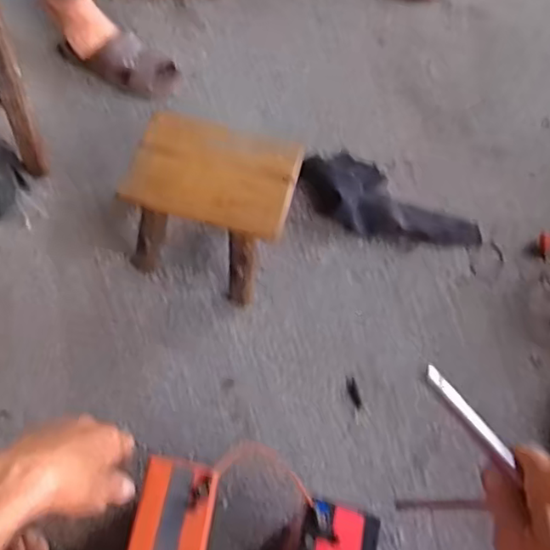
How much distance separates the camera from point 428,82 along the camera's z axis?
1.310 m

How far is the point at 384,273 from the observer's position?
1057mm

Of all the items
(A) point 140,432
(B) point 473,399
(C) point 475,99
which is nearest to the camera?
(A) point 140,432

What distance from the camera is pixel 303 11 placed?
1.389 metres

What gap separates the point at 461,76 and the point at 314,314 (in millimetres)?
654

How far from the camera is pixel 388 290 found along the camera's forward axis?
104.7 cm

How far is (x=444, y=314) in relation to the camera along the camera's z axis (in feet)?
3.418

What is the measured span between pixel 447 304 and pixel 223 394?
1.306 ft

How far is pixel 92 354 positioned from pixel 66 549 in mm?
254

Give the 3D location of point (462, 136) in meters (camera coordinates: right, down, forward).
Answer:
(0.359, -0.274, 1.226)

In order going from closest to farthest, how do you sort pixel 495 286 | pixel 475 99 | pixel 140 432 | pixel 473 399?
pixel 140 432 → pixel 473 399 → pixel 495 286 → pixel 475 99

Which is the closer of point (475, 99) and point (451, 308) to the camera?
point (451, 308)

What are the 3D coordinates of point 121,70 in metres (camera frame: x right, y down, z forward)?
(-0.301, -0.400, 1.147)

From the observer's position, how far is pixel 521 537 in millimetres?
360

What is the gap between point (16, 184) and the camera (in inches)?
38.79

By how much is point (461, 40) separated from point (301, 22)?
0.351 metres

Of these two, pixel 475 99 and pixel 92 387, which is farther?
pixel 475 99

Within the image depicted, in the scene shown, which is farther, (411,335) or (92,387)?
(411,335)

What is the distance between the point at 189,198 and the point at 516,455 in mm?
545

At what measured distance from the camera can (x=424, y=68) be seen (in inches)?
52.29

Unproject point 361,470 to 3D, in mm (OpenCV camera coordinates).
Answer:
(113, 262, 900)

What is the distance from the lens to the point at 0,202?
96.6 cm

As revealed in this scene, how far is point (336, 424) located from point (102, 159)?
2.026 feet
